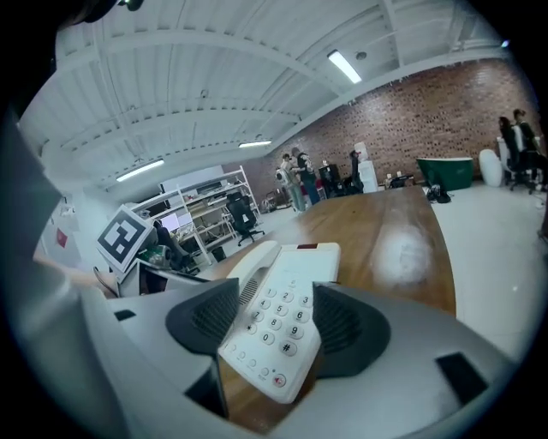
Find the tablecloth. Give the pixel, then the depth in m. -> tablecloth not visible
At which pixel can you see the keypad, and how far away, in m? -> (x=277, y=321), 0.13 metres
